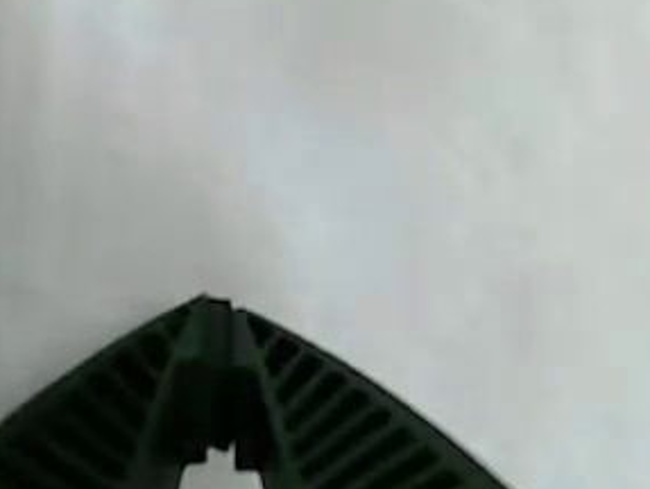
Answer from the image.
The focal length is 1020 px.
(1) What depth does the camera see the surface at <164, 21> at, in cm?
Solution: 12.3 cm
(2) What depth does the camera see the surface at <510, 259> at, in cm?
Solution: 12.6 cm
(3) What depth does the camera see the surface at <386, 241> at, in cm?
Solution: 12.7 cm
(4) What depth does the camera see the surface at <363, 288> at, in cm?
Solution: 12.8 cm
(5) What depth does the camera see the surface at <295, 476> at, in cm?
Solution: 9.2 cm
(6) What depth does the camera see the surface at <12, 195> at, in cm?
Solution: 12.9 cm
